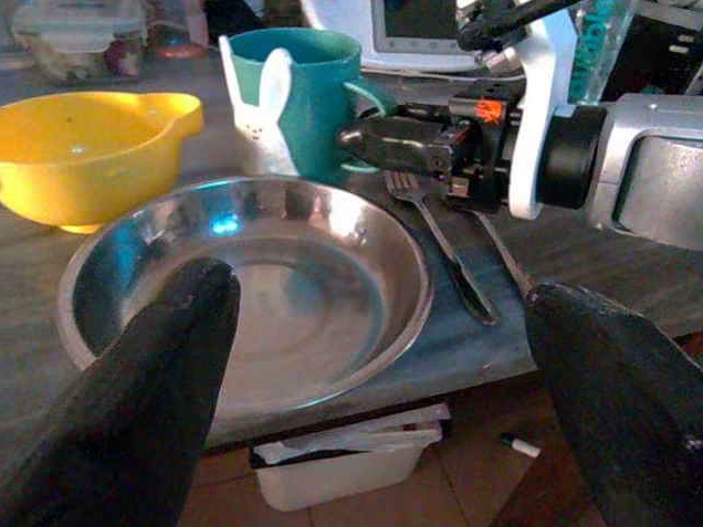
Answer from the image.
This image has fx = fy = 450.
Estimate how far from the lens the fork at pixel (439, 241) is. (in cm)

26.6 cm

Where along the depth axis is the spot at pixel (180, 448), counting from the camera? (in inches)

2.8 in

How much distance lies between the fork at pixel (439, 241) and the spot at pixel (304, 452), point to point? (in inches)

19.0 in

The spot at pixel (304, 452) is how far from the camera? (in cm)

63.8 cm

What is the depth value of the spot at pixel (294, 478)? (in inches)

28.4 in

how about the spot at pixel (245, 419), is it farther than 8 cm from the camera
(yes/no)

yes

